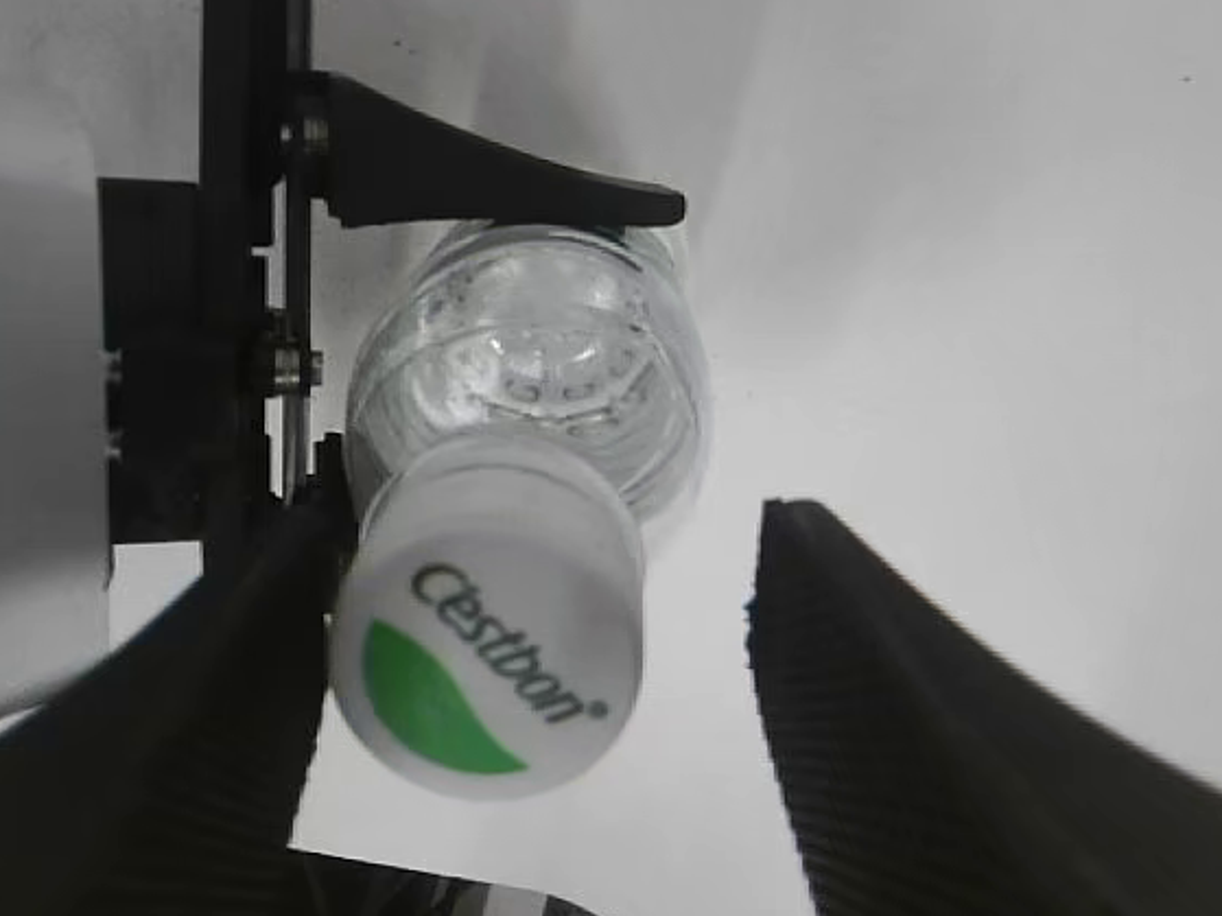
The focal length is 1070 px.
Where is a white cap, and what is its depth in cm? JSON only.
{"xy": [488, 613], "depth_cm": 10.3}
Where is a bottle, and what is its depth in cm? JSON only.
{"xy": [497, 661], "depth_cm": 10.4}
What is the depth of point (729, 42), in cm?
24.7
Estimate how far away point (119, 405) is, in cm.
16.3
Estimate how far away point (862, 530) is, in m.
0.283
